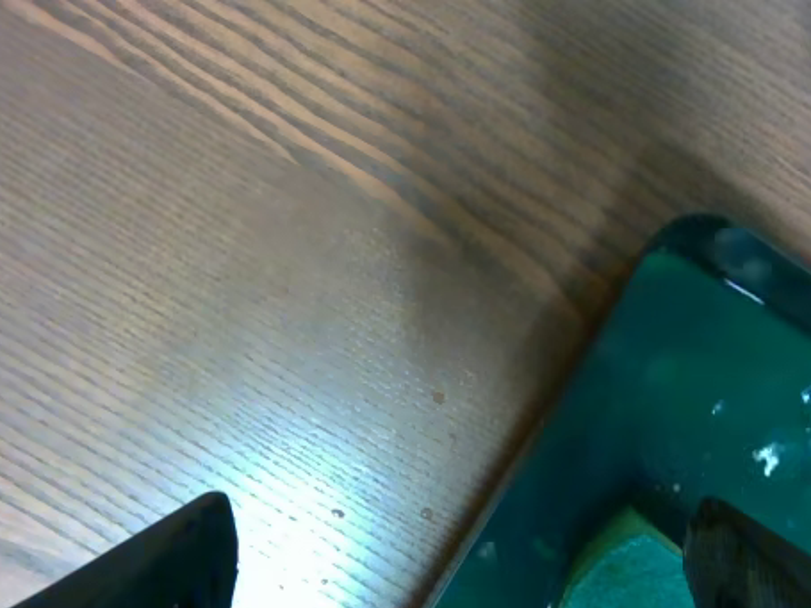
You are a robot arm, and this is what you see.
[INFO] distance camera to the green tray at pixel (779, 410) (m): 0.25
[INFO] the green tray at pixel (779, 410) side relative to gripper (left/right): right
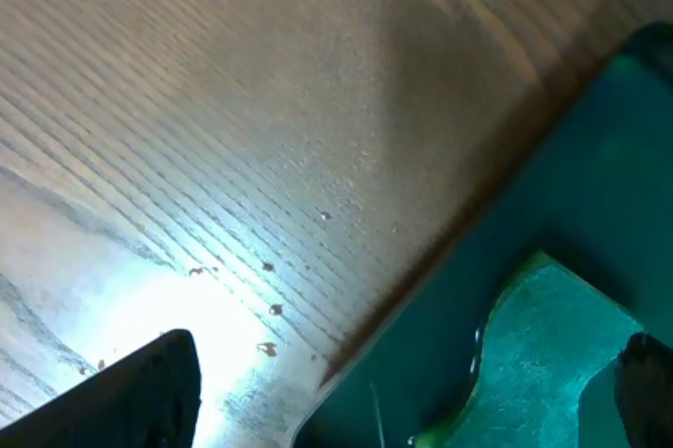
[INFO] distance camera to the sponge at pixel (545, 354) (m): 0.25
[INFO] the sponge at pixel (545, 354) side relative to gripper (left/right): right
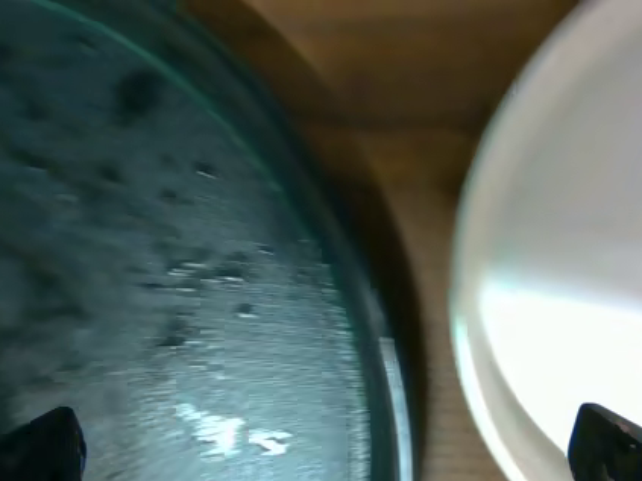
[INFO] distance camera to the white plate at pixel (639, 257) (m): 0.15
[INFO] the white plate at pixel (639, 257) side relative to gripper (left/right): right
